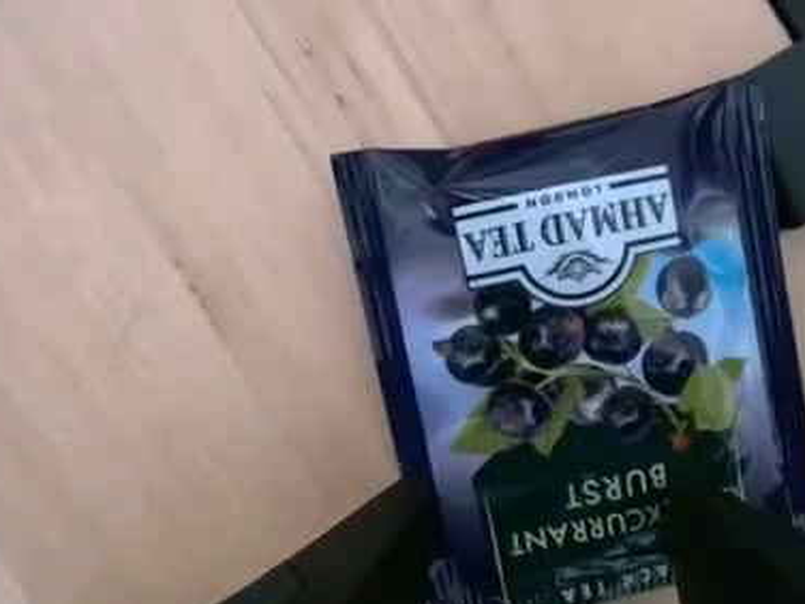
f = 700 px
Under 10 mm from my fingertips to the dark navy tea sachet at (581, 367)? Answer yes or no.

no

